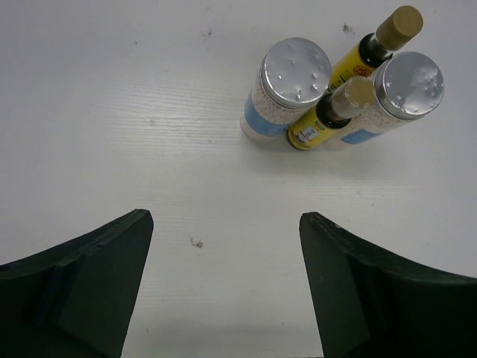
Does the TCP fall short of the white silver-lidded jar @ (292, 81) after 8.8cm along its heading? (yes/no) yes
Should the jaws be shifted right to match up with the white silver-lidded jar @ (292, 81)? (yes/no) yes
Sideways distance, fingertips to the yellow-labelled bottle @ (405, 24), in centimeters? 14.8cm right
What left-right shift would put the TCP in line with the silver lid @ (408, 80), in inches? 5.9in right
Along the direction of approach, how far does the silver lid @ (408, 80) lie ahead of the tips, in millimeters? approx. 139mm
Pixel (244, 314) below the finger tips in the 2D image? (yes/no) yes
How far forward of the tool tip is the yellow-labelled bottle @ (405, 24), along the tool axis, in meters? approx. 0.177m
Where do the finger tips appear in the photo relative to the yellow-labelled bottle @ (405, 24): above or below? below
